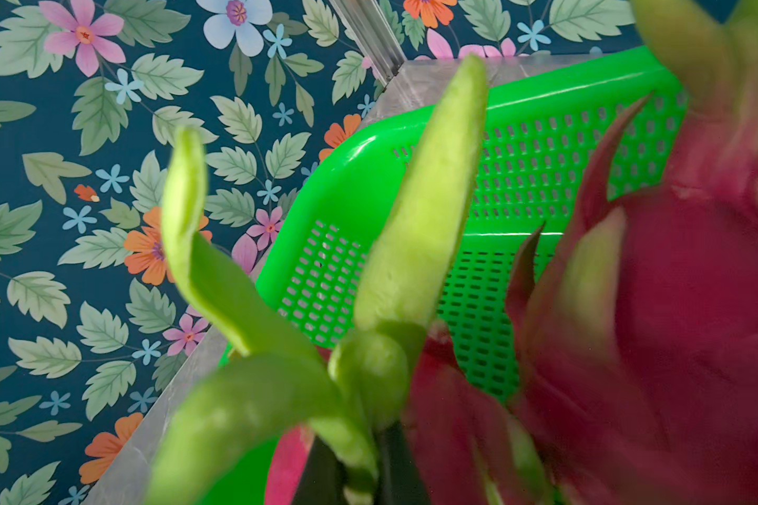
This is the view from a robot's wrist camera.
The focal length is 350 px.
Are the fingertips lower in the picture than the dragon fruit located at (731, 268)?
yes
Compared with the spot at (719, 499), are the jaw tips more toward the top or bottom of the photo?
top
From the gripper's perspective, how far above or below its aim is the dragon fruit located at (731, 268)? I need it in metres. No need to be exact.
up: 0.04
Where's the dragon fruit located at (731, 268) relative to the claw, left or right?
right
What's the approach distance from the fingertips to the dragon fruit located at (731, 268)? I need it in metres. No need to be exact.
0.01
